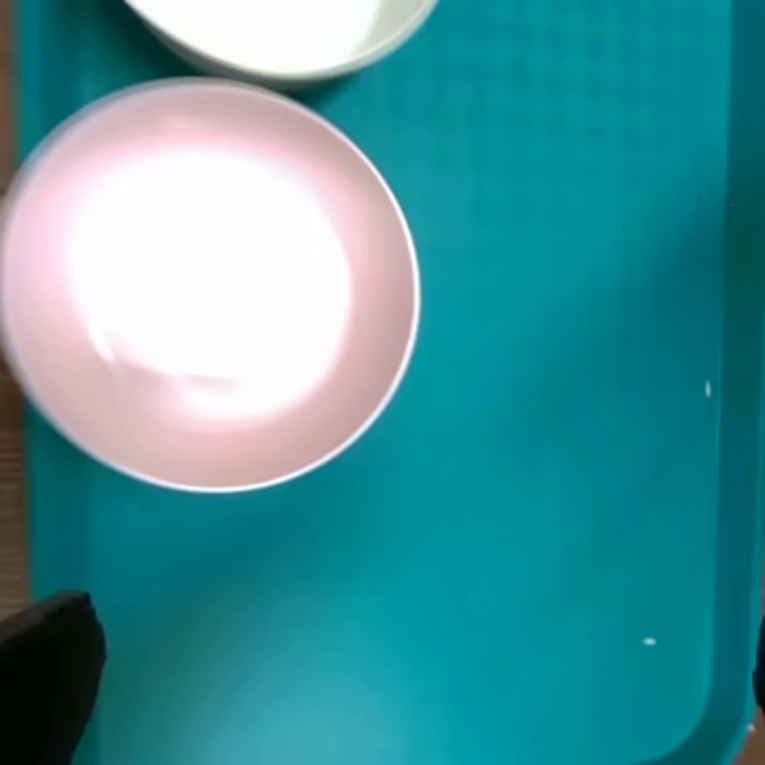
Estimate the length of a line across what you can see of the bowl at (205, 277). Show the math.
Real span ≈ 11.8 cm
Edges: (204, 79), (204, 489)
Apparent span = 489 - 79 = 410 px
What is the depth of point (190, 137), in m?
0.21
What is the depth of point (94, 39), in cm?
22.8
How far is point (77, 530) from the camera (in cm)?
23.3
